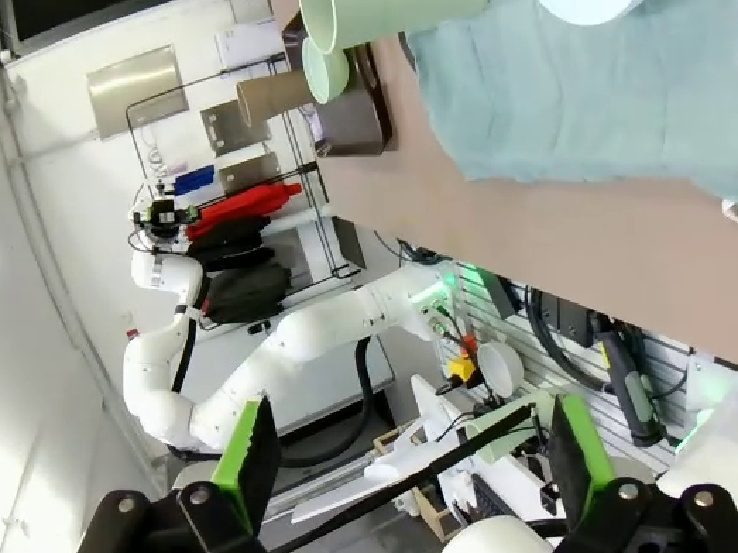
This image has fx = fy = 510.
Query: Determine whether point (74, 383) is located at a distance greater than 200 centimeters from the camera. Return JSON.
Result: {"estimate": true}
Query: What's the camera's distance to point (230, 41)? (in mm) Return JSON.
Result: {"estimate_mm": 3717}
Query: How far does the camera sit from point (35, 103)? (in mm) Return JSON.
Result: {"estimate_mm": 3250}
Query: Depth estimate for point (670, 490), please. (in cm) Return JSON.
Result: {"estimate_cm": 38.7}
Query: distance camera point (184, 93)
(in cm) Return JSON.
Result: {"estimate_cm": 372.6}
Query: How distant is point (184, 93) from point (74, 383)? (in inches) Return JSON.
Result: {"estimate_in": 91.8}
